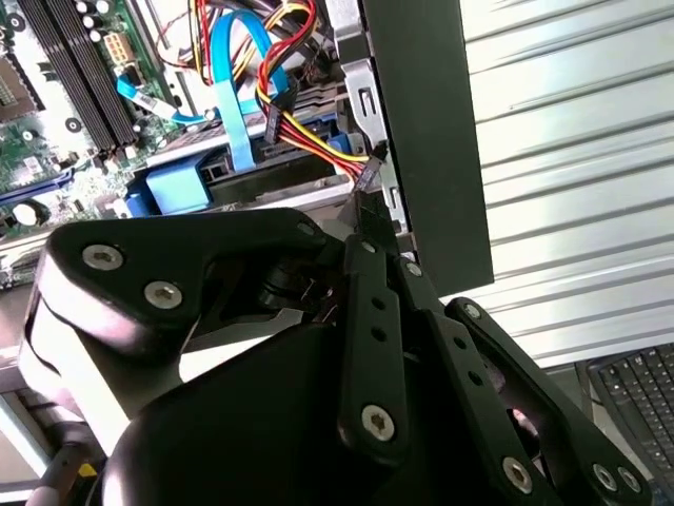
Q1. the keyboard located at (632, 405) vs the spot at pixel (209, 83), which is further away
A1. the keyboard located at (632, 405)

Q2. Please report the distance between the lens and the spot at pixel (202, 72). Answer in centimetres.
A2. 27.4 cm

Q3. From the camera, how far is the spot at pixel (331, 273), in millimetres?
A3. 115 mm

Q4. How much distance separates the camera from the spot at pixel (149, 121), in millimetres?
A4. 335 mm

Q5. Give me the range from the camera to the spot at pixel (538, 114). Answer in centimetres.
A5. 34.6 cm

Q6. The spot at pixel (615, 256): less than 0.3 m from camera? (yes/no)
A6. no

